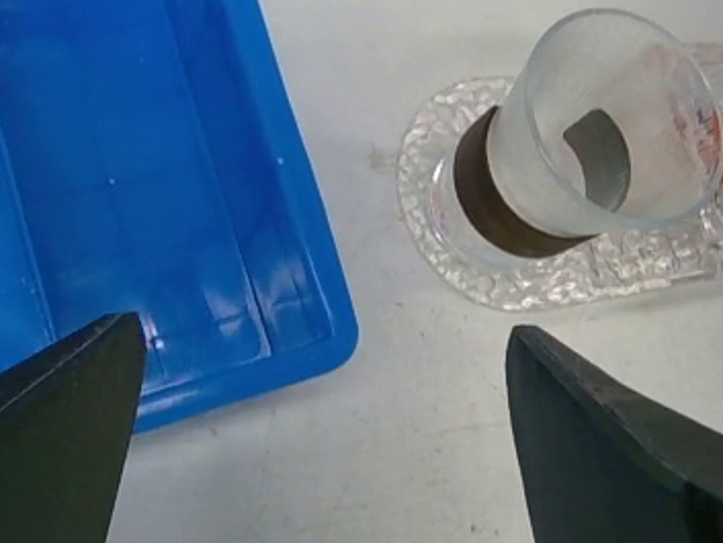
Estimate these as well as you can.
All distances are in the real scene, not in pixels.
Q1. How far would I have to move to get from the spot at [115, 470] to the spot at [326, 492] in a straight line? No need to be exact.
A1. 21 centimeters

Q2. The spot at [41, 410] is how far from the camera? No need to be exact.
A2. 10 centimeters

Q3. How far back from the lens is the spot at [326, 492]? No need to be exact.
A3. 33 centimeters

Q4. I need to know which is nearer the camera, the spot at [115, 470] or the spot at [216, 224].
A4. The spot at [115, 470]

